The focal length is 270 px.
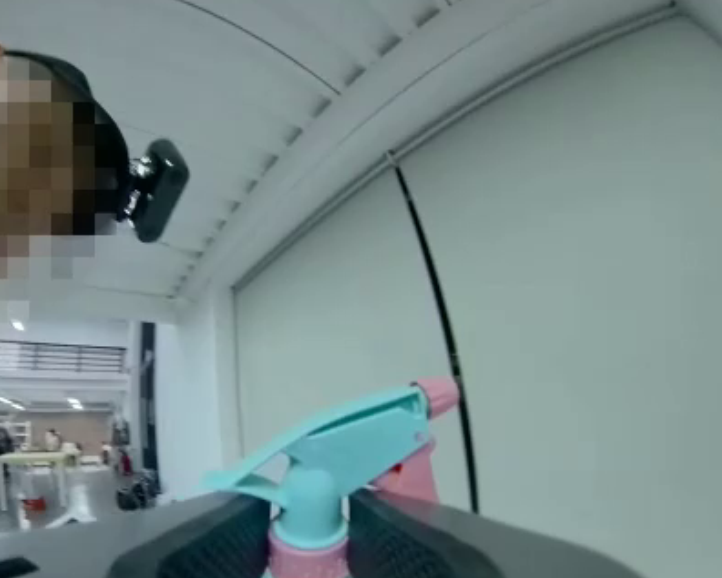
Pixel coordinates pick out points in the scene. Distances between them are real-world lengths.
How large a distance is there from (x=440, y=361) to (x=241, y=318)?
1.808m

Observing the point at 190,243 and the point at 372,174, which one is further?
the point at 190,243

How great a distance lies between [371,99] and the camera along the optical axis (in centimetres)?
137.4

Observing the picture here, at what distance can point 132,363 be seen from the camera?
484.3 cm

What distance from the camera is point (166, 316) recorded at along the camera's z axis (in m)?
2.888

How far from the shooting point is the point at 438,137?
1389 mm

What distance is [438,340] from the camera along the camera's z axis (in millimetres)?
1149

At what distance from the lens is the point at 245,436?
1887 millimetres

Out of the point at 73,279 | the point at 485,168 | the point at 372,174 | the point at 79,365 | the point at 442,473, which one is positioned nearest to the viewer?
the point at 442,473

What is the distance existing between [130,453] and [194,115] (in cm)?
717.0

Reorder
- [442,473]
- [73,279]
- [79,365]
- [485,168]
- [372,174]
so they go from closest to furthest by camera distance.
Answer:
[442,473] → [485,168] → [372,174] → [73,279] → [79,365]

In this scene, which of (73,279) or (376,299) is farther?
(73,279)

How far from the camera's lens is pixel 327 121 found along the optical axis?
1530 millimetres

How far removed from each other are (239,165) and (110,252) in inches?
60.65

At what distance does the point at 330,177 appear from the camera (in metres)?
1.670

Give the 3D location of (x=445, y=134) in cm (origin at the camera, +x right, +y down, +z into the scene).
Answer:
(43.9, -78.6, 136.3)

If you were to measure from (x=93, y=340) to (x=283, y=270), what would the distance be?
6173mm

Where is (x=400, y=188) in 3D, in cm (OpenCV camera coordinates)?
(21.2, -52.9, 147.8)

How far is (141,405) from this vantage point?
4.614m

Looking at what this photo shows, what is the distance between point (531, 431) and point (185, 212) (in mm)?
2519

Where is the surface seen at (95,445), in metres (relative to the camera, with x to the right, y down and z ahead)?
(-6.059, 3.363, 3.763)

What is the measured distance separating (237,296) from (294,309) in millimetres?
907

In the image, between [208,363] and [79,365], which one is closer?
[208,363]
